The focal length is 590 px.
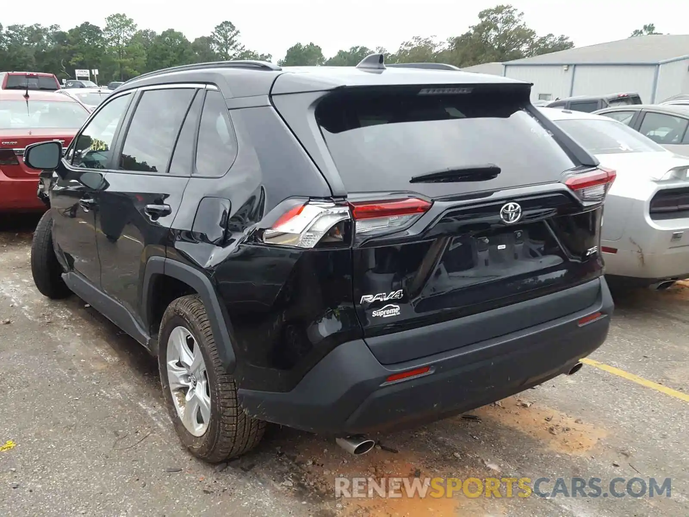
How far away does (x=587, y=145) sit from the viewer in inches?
213

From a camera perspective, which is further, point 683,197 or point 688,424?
point 683,197

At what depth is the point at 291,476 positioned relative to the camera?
2746 mm

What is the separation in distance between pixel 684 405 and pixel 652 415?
11.2 inches

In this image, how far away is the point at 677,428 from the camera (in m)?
3.22

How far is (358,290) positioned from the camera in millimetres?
2086

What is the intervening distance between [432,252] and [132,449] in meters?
1.87

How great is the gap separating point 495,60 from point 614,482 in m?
73.6

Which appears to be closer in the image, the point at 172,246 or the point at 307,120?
the point at 307,120

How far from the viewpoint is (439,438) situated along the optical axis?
3064 millimetres

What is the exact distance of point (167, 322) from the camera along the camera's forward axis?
2.87 m

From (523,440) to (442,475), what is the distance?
0.57 meters

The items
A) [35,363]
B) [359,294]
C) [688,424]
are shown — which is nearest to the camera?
[359,294]

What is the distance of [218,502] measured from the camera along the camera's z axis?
102 inches

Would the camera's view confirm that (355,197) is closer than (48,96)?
Yes

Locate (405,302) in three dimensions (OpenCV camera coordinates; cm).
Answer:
(22, 16, 216)

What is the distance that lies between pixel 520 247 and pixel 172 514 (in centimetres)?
184

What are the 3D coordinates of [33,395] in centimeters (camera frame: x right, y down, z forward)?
(-186, 82, 352)

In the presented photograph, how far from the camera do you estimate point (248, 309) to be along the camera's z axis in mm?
2254

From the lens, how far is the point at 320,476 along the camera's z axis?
2.75 metres

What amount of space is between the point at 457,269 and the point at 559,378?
76.7 inches

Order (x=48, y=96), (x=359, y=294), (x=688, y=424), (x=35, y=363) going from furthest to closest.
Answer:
(x=48, y=96) → (x=35, y=363) → (x=688, y=424) → (x=359, y=294)

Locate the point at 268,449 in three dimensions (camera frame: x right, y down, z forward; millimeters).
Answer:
(-382, 954, 2943)
